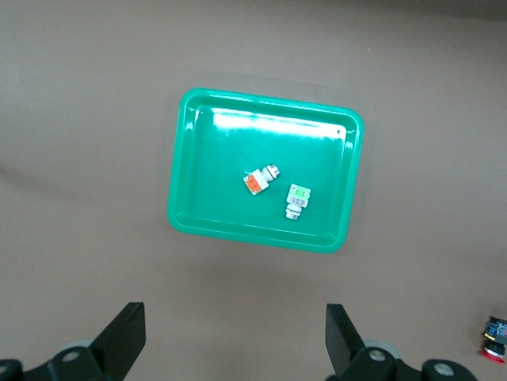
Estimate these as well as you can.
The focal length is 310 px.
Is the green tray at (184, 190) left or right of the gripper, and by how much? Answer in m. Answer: 0.124 to the left
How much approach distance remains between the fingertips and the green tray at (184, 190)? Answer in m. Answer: 0.420
